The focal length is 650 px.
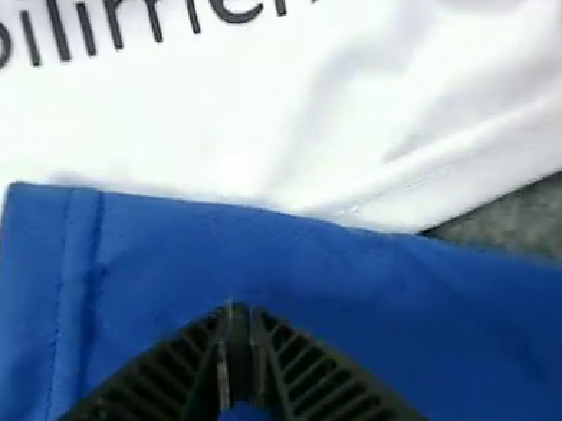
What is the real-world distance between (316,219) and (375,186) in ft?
0.050

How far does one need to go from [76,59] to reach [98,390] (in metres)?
0.075

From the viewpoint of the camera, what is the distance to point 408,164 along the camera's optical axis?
0.487 feet

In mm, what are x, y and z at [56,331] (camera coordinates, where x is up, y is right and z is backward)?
(-24, -45, -129)

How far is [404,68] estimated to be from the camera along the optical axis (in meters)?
0.148

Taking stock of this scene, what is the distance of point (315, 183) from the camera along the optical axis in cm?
14.6

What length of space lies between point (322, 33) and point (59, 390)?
0.306 feet

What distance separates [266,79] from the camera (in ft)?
0.478

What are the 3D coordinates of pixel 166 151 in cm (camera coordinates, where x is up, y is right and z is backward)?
(1.3, -2.5, -14.3)

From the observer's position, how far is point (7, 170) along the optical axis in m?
0.140

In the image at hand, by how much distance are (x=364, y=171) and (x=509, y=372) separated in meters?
0.054

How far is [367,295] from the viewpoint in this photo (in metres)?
0.136

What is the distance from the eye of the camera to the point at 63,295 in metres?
0.129

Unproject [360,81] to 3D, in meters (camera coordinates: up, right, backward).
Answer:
(0.029, 0.018, -0.148)

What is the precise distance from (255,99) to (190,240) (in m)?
0.036

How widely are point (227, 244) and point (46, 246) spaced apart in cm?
3.6

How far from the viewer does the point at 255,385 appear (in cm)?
11.8

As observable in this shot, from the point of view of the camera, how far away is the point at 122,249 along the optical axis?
0.130 meters
